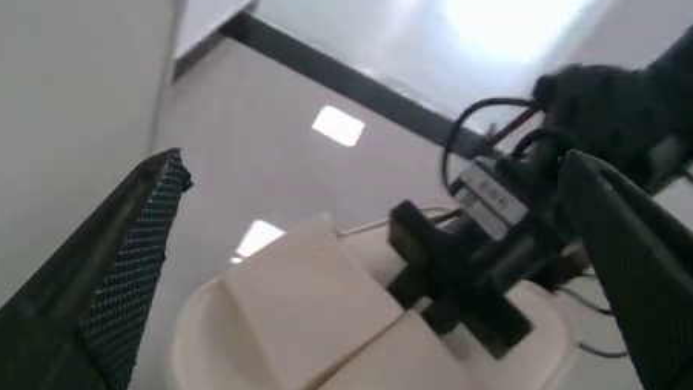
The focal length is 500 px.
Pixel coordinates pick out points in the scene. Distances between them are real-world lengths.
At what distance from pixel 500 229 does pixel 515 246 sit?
13 millimetres

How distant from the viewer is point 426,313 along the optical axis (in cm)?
29.5

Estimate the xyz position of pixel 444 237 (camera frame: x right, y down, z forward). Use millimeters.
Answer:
(60, 26, 312)

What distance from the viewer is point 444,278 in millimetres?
299

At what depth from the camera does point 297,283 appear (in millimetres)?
289

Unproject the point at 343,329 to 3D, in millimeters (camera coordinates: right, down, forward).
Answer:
(-2, 73, 273)

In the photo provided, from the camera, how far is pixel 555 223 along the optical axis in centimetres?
29.0

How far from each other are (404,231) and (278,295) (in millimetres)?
97

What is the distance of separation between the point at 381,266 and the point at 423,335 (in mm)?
92

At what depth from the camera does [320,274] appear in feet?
0.958

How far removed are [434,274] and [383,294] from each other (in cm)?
3.7

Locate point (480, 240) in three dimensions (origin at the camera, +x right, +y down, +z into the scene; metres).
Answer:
(0.083, 0.028, 0.315)

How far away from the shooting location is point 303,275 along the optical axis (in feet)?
0.958

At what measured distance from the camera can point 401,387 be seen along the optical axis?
0.255 m

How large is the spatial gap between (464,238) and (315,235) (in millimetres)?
91

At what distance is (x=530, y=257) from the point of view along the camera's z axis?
29.5cm

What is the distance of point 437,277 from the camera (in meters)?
0.300
